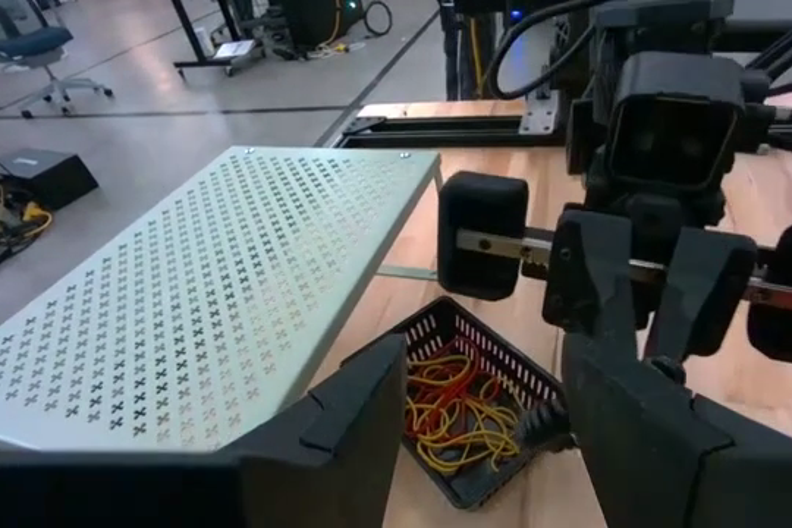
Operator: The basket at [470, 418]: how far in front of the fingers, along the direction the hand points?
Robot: 22.5 cm
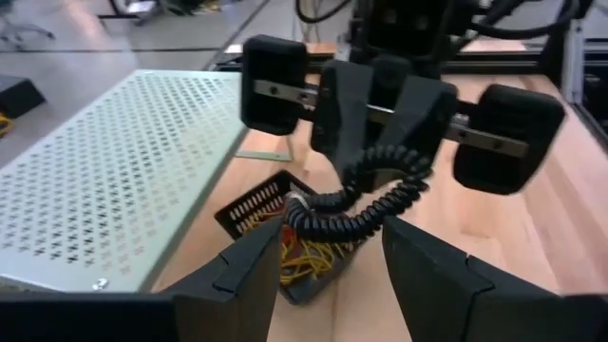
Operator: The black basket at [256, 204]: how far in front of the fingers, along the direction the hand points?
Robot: 28.7 cm
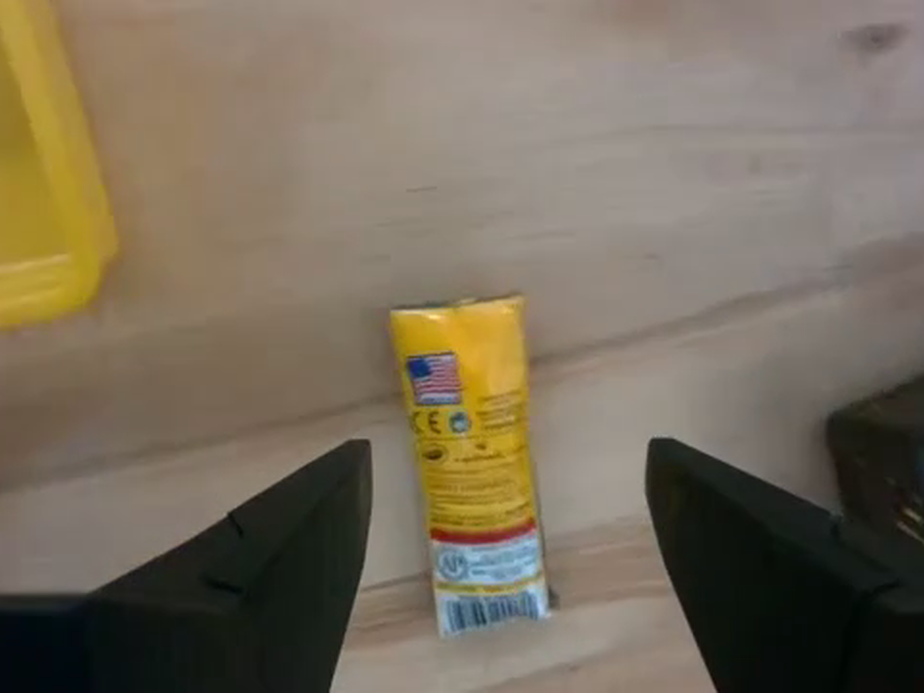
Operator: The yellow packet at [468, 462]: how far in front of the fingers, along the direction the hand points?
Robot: 4.8 cm
